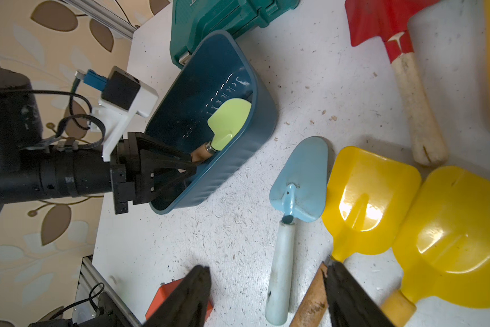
Moving the yellow plastic scoop at (462, 251) toward the blue shovel at (299, 186): is that a move to the left or to the right in this view? left
Hey, if I nudge the gripper 2 cm forward, are the fingertips going to end up past the yellow plastic scoop at (462, 251)? no
In the image, is the blue shovel at (299, 186) down or up with respect to the yellow plastic scoop at (462, 251)? up
